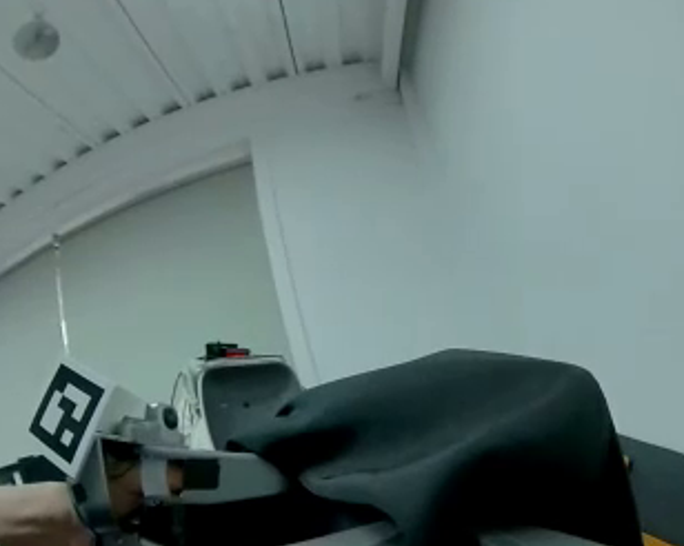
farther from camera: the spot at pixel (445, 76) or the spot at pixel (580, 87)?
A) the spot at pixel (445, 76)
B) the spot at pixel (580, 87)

A

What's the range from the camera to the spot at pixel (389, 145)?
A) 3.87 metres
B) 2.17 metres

B

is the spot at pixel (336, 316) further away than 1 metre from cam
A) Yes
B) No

A

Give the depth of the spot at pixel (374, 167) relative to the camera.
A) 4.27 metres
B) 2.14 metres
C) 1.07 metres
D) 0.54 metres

B

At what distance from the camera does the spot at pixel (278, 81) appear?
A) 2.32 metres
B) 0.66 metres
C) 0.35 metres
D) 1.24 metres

A

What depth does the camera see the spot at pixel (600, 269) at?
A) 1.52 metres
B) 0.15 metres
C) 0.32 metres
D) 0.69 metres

D

